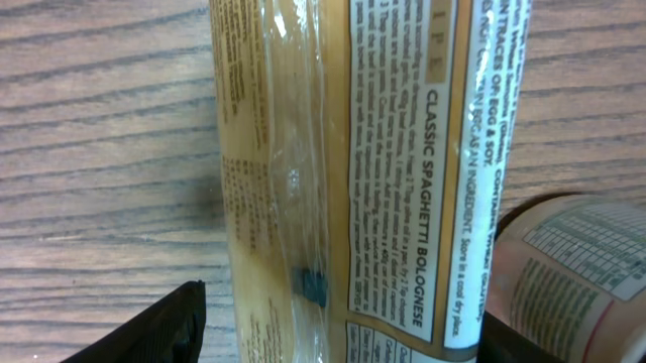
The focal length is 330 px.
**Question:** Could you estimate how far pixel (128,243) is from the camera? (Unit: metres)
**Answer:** Pixel (128,243) sits about 0.118 metres away.

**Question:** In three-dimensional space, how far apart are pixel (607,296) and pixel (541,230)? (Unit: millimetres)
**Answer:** They're about 31 millimetres apart.

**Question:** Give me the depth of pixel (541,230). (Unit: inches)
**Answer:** 4.2 inches, roughly.

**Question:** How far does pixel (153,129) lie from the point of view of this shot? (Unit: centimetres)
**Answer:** Around 10.9 centimetres.

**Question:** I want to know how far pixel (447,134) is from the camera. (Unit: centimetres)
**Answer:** Pixel (447,134) sits about 5.3 centimetres away.

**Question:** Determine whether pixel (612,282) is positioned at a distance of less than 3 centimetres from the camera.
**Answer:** No

